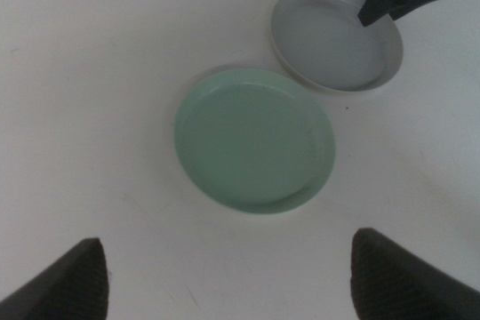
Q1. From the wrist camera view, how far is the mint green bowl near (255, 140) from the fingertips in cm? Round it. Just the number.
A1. 35

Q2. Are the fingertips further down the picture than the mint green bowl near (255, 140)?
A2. yes

